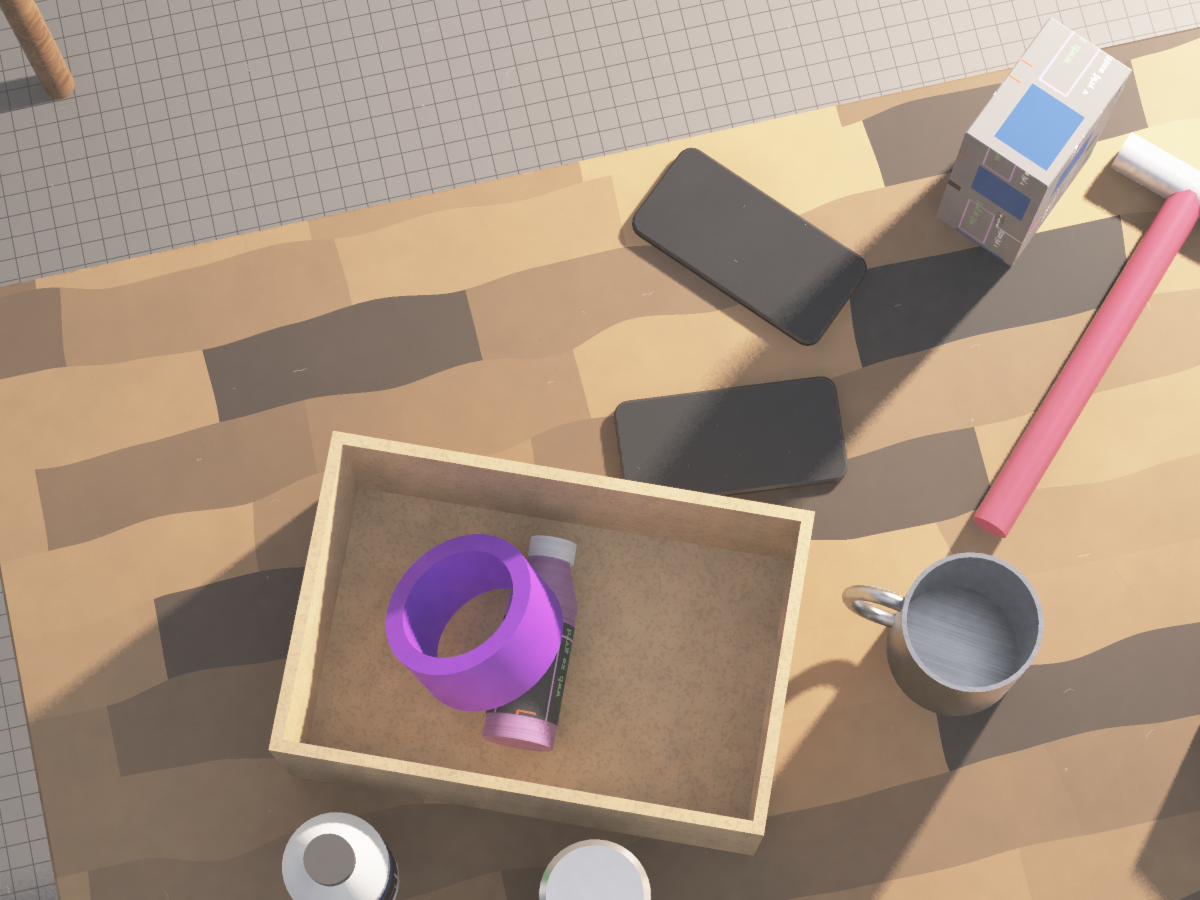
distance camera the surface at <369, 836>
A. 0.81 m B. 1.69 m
B
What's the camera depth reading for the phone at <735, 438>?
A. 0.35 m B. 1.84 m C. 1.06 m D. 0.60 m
B
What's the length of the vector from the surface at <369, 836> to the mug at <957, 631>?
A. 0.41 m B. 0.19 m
A
